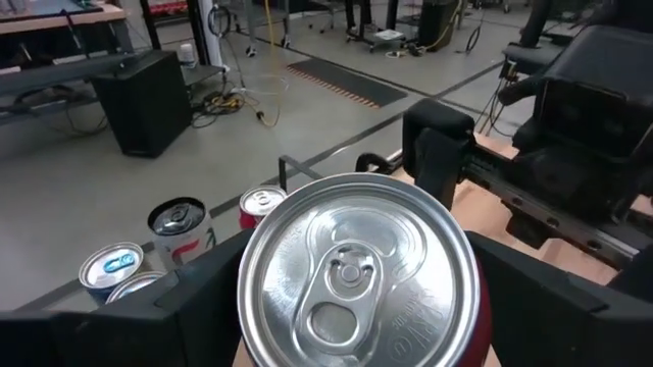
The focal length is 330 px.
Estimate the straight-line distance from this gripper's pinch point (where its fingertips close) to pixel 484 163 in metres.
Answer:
0.124

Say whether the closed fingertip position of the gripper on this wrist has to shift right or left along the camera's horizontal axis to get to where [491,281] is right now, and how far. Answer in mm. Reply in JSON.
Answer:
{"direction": "right", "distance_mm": 32}

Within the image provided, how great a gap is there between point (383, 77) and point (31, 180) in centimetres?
306.1

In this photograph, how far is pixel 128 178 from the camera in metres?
2.068

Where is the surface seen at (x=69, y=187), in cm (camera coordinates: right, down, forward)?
(-158.3, 0.3, 199.6)

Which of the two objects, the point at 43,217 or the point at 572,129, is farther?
the point at 43,217

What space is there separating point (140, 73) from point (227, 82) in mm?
1321

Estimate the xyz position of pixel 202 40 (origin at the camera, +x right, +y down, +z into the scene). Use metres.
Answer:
(-1.193, -1.377, 3.089)

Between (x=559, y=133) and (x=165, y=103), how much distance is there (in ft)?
8.253

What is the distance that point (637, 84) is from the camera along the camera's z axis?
13.0cm

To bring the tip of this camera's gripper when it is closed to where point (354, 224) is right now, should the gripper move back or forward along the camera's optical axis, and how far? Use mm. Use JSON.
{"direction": "back", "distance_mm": 24}

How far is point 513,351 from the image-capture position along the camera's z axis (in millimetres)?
78

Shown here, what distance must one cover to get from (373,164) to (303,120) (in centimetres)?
210.8

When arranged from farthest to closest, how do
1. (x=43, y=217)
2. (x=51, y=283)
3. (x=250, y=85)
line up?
(x=250, y=85), (x=43, y=217), (x=51, y=283)

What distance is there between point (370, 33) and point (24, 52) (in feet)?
12.095

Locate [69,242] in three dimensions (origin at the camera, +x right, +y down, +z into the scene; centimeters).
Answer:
(-130.9, 28.0, 165.0)

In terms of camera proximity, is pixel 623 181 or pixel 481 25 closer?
pixel 623 181

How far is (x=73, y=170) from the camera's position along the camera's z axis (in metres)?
2.129

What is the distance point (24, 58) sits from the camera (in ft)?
6.992

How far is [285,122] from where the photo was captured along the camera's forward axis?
269.6 cm

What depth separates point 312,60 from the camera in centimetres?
393.1

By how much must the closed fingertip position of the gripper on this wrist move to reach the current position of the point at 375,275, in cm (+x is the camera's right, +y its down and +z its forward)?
(0.1, 0.2, -3.2)

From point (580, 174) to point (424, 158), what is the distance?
77mm

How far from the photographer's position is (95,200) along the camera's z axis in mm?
1904

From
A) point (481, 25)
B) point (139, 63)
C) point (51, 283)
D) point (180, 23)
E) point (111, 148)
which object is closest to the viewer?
point (51, 283)

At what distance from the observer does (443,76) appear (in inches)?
140.87

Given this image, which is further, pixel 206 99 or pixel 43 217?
pixel 206 99
